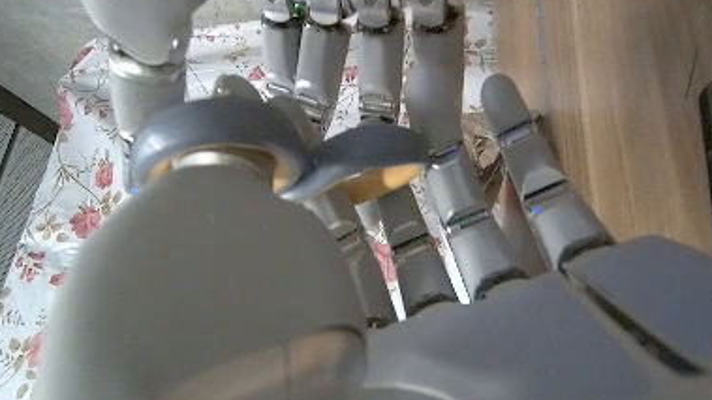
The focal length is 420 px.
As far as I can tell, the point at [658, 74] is 21.2 cm from the camera.
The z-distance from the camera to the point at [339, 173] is 11.3 cm.
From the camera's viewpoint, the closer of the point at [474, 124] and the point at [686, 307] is the point at [686, 307].
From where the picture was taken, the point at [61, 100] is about 90.4 cm away.
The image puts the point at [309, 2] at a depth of 16.7 cm.
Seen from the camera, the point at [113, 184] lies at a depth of 80.3 cm.
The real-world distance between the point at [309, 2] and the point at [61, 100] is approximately 96.0 cm.
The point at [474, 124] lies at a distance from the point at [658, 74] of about 18.8 cm.
